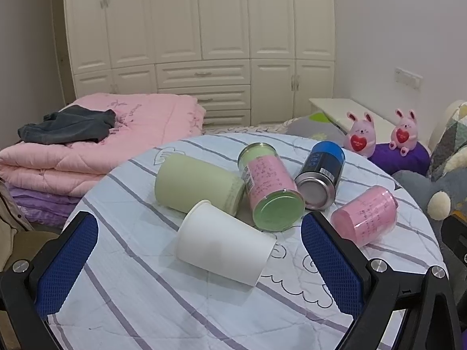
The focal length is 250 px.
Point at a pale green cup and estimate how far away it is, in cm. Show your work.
Pixel: (186, 181)
Opposite edges: (157, 174), (240, 202)
Apparent size = sqrt((240 - 157)^2 + (202 - 174)^2) = 88 px
True size: about 10.8 cm
Distance = focal length * true size / apparent size = 250 * 10.8 / 88 = 30.7 cm
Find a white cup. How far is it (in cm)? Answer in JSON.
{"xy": [213, 241], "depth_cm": 20.9}
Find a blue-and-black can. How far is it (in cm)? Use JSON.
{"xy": [317, 181], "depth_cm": 28.6}
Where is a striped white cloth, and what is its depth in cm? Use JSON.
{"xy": [146, 323], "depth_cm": 17.5}
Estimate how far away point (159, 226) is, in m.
0.303
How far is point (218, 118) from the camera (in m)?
2.083
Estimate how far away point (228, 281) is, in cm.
21.9
